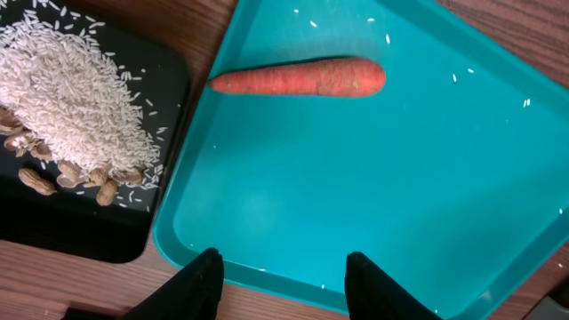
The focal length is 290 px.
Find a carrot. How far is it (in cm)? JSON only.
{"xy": [344, 76], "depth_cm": 20.4}
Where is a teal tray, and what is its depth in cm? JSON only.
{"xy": [412, 176], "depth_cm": 27.9}
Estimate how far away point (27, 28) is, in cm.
19.4
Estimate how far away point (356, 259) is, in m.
0.085
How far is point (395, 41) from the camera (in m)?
0.224
